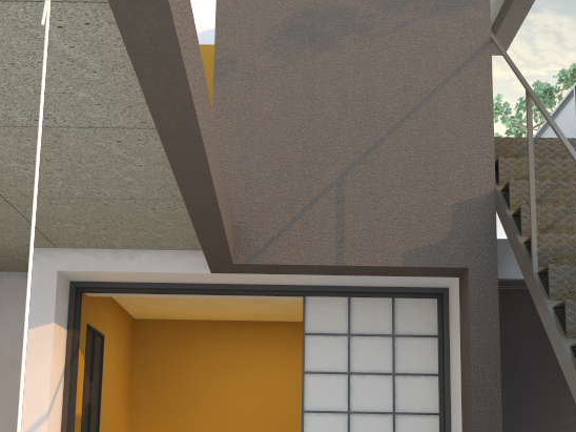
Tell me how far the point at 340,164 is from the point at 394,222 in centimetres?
49

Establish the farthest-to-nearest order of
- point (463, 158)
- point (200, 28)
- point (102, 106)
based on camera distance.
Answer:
point (200, 28), point (463, 158), point (102, 106)

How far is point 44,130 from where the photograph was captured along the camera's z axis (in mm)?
3785

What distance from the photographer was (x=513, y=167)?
5767 millimetres

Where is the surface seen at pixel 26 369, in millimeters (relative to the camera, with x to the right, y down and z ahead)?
(-1633, 958, 5722)

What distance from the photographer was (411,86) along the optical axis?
588 cm

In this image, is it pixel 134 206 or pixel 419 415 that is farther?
pixel 419 415

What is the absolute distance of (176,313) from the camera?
8.62m

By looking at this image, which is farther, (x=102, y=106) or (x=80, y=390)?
(x=80, y=390)

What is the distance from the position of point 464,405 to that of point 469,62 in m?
2.14

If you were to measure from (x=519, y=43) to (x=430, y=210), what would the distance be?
14167mm

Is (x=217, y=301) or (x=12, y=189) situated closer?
(x=12, y=189)

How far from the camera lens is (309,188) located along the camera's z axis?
5.71m

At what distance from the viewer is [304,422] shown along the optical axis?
6113 millimetres

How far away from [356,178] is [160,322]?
3861 mm

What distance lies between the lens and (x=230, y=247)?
5.31 m

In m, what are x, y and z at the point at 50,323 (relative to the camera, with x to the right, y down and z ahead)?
(-1.50, 0.68, 5.80)

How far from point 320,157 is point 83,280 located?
71.2 inches

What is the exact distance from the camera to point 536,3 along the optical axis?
19.0m

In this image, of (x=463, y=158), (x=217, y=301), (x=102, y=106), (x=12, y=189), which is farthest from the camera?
(x=217, y=301)

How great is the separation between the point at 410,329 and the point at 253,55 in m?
2.10

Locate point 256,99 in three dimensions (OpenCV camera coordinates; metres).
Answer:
(-0.19, -0.73, 5.85)

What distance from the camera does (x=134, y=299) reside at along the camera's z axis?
7.85 metres
